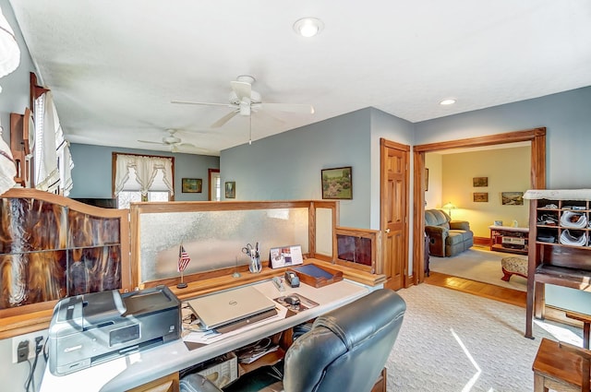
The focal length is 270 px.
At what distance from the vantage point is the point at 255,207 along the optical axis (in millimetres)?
2080

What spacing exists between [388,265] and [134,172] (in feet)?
20.8

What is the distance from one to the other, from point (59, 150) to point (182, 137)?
8.11 ft

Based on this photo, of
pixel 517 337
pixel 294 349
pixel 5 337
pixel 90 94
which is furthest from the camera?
pixel 90 94

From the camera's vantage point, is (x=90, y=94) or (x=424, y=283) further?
(x=424, y=283)

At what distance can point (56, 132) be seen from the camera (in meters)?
2.71

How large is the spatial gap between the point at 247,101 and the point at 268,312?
1.93 metres

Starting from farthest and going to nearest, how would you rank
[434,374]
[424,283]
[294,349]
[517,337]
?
[424,283] > [517,337] > [434,374] > [294,349]

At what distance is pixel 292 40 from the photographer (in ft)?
6.60

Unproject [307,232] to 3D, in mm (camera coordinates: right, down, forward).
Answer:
(104, 333, 2396)

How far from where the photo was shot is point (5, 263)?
1184 millimetres

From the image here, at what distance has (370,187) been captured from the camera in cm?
357

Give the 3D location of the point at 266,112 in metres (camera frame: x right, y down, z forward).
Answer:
(-0.43, -1.22, 3.90)

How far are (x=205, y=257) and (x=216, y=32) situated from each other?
1613 mm

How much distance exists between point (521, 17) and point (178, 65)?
264 cm

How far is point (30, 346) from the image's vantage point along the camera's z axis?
1.21m

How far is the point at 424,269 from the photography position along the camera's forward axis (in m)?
4.42

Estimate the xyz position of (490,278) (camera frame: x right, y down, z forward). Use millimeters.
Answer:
(3242, 1364, 4414)

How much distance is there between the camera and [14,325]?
1.16 m

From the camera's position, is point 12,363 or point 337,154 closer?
point 12,363

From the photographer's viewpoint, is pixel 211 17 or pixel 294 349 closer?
pixel 294 349

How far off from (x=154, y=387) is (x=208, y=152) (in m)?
6.71

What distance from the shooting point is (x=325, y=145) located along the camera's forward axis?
423 centimetres
